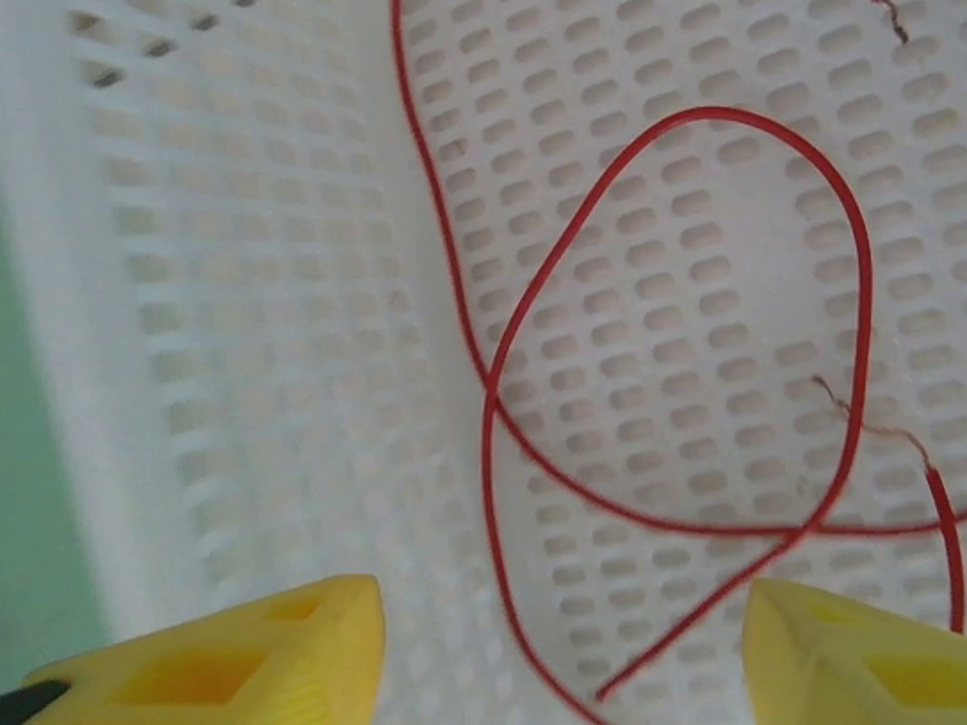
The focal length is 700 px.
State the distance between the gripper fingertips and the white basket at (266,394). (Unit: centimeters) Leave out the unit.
9.5

